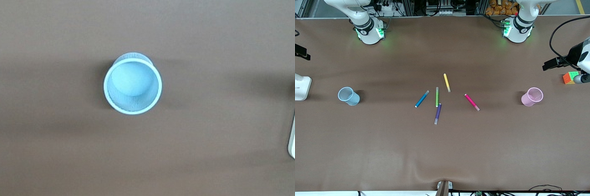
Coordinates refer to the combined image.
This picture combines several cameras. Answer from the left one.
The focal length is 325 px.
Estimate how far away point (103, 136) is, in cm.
63.6
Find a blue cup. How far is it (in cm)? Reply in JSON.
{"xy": [134, 84], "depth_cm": 59.4}
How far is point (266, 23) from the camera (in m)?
0.557
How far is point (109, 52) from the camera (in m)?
0.583
